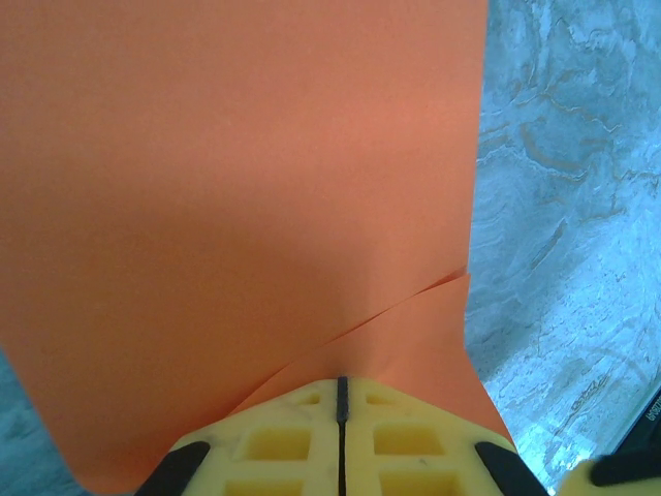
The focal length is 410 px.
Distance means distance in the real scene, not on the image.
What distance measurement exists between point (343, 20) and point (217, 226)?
4.2 cm

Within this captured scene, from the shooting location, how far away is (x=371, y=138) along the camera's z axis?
0.081m

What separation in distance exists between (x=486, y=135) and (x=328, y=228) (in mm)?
53

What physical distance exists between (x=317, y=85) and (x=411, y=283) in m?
0.053

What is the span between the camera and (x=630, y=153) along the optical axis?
0.168m

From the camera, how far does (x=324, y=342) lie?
8.9 centimetres

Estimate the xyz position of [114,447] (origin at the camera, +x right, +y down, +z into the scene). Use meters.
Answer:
(-0.036, 0.033, 0.066)

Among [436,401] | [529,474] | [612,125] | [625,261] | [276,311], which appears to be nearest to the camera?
[529,474]

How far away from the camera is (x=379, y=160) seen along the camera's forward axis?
0.084 metres

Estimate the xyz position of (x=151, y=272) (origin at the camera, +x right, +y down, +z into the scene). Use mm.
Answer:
(-28, 4, 62)

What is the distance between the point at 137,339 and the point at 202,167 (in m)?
0.029

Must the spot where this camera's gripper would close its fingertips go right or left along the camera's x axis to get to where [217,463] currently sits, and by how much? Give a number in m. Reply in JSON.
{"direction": "left", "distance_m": 0.018}

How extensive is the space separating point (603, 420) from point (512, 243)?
20.4 cm

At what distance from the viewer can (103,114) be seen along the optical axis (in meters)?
0.052

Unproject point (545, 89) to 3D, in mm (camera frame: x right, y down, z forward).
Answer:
(61, -46, 116)

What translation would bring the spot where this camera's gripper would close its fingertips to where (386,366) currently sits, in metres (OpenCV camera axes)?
(0.012, -0.005, 0.010)

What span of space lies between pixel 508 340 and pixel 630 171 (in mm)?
98

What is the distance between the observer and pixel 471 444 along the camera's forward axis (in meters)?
0.061

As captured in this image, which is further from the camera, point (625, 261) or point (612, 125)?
point (625, 261)

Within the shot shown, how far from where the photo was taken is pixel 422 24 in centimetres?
8.1

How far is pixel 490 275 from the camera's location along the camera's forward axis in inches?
4.84

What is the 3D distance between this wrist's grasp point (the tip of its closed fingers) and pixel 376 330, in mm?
18

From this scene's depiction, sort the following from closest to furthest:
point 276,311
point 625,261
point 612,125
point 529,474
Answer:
point 529,474 → point 276,311 → point 612,125 → point 625,261

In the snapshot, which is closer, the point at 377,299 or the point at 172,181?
the point at 172,181

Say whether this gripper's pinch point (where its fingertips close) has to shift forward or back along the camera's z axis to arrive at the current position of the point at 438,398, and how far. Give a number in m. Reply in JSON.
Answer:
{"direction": "forward", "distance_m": 0.021}

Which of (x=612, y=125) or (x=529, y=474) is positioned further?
(x=612, y=125)

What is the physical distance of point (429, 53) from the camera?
0.276 feet
